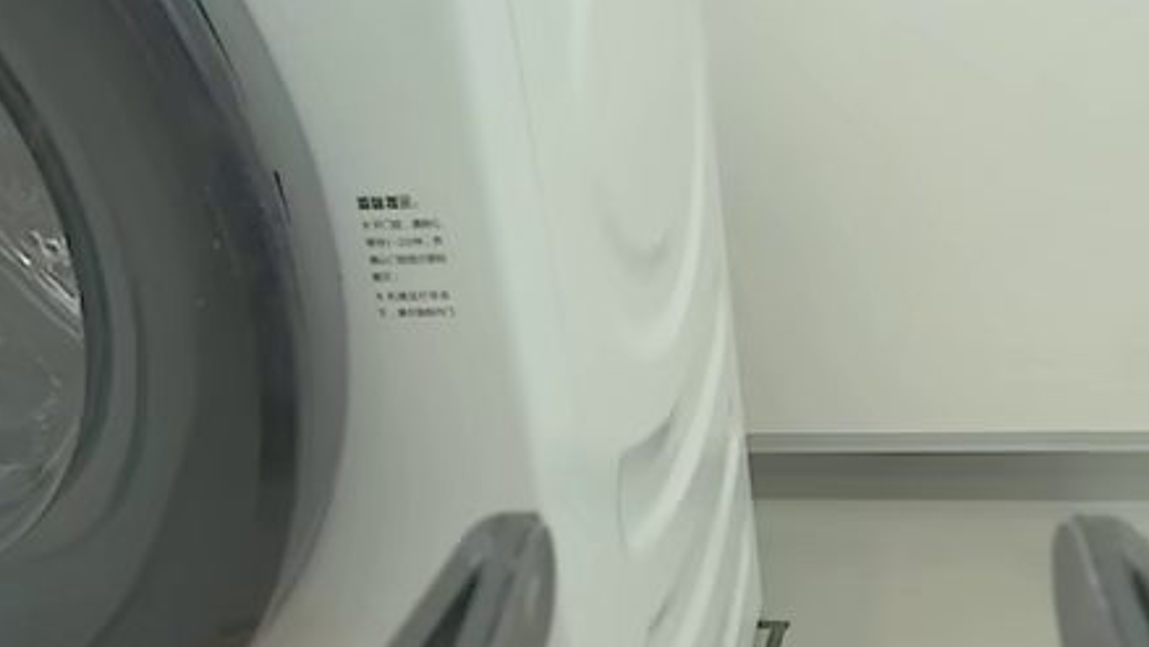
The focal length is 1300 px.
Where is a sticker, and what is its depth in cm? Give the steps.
Location: (399, 231)
Edges: (399, 193), (413, 320)
Span in the image = sqrt((413 - 399)**2 + (320 - 193)**2) = 128 px
Actual span ~ 4.2 cm
Depth = focal length * actual span / span in the image = 1300 * 4.2 / 128 = 42.7 cm
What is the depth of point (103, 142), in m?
0.397
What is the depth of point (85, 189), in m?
0.411
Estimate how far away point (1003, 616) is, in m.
0.924
